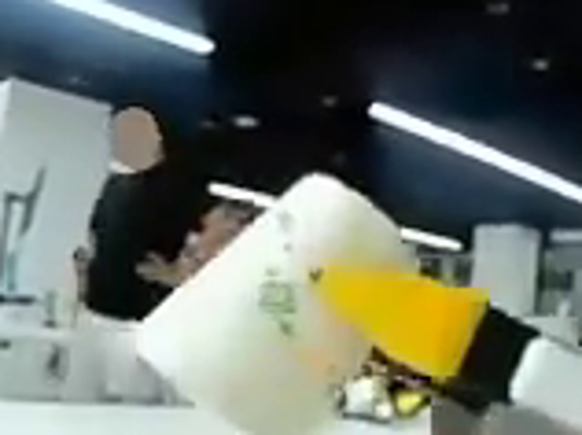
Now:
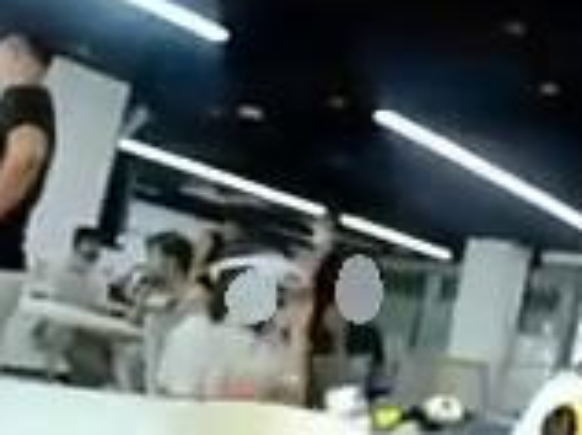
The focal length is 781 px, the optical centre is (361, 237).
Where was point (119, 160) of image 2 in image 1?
[111, 182]
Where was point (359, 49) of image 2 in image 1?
[346, 46]
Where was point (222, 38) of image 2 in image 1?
[207, 49]
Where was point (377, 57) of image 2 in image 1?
[365, 51]
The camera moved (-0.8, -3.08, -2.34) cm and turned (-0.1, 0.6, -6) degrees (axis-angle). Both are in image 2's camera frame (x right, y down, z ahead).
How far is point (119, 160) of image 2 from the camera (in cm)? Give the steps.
Match in image 1: (111, 182)
Lens distortion: too large to triangulate
Depth: about 550.4 cm
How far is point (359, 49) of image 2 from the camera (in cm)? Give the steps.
Match in image 1: (346, 46)
Lens distortion: small
Without the rotation = (346, 46) rotated by (0.1, -0.6, 6) degrees = (358, 44)
Shift in y = 44 - 49 = -5 px, too small to triangulate
Depth: about 428.5 cm
